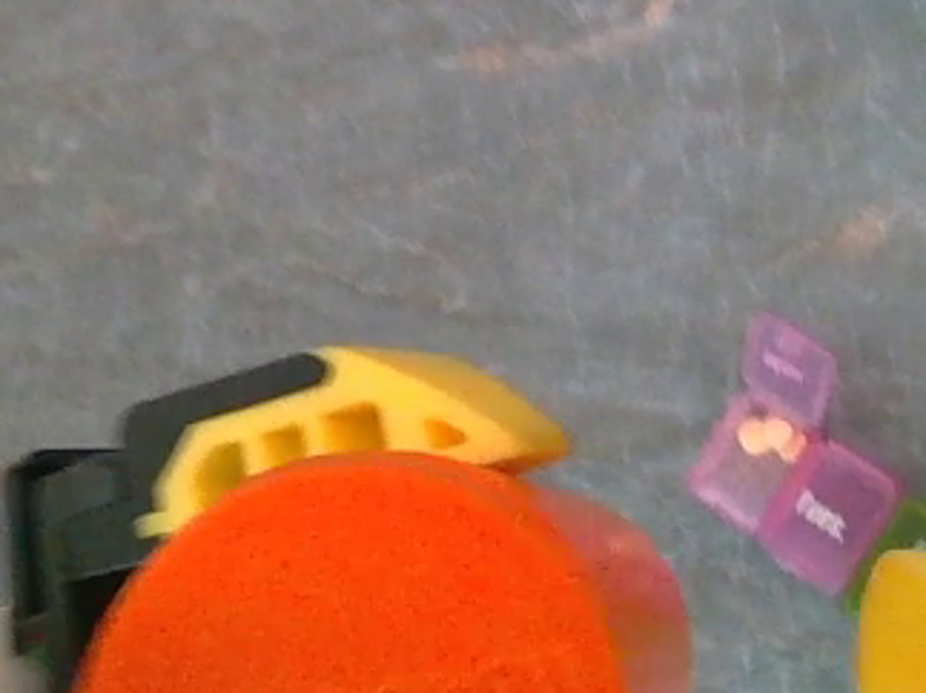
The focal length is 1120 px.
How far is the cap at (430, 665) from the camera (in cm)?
10.6
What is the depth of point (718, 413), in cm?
38.5
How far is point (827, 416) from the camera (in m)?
0.364
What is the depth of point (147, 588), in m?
0.109
